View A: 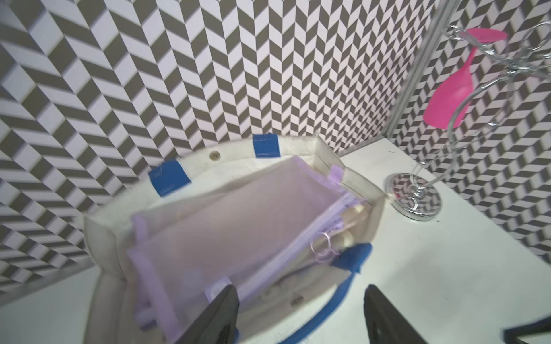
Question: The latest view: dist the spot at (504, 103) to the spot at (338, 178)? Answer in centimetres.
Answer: 50.8

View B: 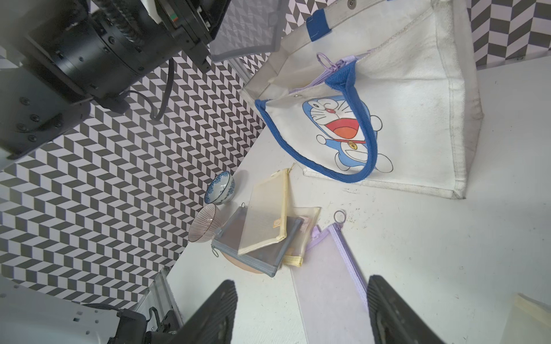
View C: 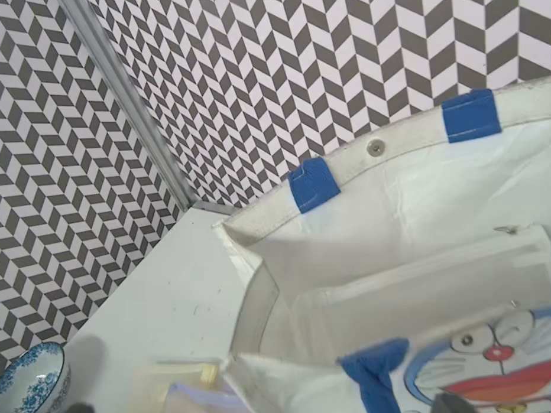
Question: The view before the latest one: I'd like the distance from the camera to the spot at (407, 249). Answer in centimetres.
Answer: 27.6

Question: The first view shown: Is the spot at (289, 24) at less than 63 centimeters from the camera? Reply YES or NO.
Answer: YES.

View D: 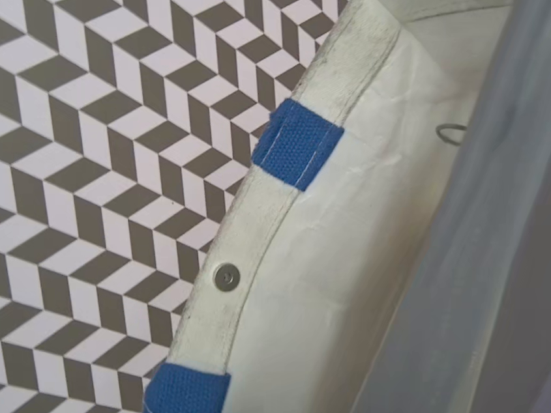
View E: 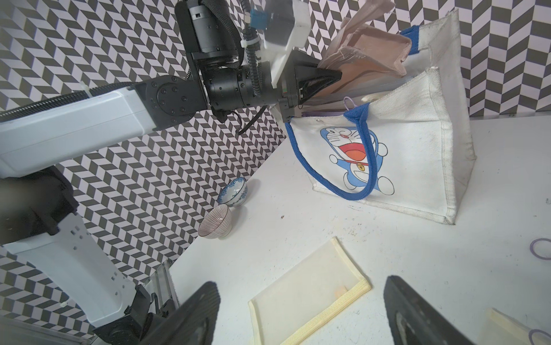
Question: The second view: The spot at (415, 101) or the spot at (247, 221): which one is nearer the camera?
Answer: spot at (415, 101)

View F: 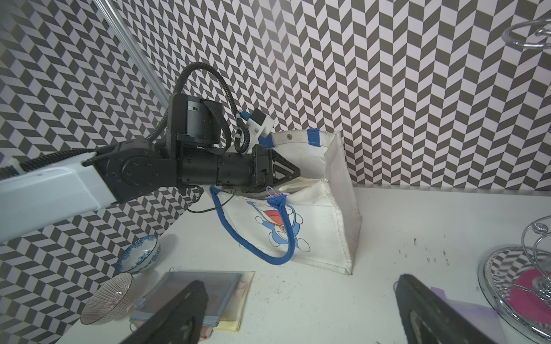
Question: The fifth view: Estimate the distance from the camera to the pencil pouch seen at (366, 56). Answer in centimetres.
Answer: 26.0

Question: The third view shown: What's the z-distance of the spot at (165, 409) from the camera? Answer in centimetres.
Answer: 46.7

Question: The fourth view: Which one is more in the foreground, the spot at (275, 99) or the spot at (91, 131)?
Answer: spot at (91, 131)

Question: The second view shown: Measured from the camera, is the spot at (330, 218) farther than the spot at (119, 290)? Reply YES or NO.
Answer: NO.

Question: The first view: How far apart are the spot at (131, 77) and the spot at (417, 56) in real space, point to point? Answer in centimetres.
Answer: 69.3

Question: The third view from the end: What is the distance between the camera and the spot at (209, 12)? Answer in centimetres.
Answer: 34.6

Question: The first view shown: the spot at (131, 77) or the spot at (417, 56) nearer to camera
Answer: spot at (131, 77)

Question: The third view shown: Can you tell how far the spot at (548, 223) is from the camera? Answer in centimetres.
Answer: 34.5

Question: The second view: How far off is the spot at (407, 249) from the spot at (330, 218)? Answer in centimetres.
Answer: 13.7

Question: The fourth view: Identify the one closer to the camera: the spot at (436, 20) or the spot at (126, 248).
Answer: spot at (436, 20)

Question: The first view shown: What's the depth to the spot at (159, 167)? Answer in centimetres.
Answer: 25.7

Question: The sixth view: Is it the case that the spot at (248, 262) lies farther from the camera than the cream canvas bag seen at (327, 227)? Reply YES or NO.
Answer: YES.

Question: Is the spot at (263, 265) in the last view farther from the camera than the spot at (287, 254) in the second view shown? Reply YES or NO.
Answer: YES.

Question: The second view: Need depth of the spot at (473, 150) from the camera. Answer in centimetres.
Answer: 29.1

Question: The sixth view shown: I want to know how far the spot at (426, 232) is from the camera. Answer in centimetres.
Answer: 43.3

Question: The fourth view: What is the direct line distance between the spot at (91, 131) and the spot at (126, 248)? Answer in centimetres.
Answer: 9.0

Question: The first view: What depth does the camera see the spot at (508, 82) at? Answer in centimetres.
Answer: 44.1

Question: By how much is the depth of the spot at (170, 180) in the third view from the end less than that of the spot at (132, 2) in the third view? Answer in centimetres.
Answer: 18.8

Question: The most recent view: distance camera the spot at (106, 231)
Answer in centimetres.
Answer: 58.2

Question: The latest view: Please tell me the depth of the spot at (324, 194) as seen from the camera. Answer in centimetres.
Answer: 30.2

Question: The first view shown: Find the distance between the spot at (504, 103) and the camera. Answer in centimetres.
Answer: 45.8

